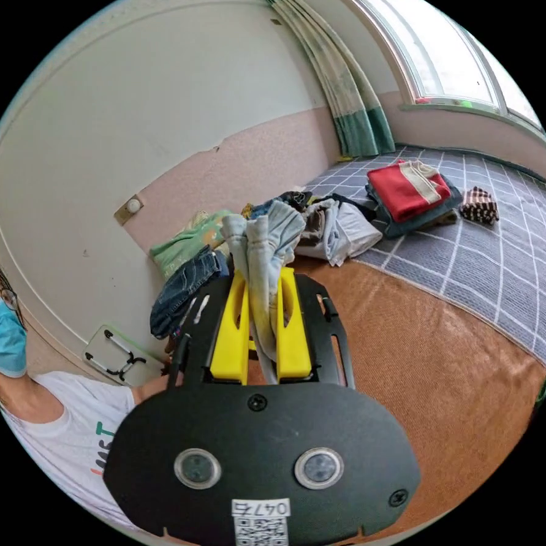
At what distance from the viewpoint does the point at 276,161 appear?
139.6cm

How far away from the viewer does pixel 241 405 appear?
44mm

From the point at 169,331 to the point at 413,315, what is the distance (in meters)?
0.950

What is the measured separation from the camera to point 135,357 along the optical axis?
1225 millimetres

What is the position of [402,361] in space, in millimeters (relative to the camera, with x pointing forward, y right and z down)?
(359, 361, 245)

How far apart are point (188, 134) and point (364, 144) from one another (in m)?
1.696

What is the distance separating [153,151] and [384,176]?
1.489 meters

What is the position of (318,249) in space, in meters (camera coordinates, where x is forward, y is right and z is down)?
(0.719, 0.197, -0.102)

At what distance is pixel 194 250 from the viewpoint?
100.5 cm

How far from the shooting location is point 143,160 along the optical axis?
863 mm

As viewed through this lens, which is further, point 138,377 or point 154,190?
point 138,377

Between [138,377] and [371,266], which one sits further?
[138,377]

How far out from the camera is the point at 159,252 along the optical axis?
43.81 inches

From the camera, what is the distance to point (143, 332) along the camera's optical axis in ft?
4.194

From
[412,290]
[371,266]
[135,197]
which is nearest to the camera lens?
[412,290]

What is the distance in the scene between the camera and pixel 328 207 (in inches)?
31.11

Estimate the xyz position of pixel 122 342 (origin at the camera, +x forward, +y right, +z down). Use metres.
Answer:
(1.138, -1.384, 0.641)

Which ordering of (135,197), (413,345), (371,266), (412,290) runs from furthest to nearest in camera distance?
(135,197) → (371,266) → (412,290) → (413,345)

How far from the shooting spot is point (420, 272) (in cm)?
49.0

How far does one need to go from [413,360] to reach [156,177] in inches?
65.50

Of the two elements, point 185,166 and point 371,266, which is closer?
point 371,266

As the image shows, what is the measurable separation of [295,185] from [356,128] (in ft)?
3.149

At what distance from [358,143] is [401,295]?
1818 millimetres
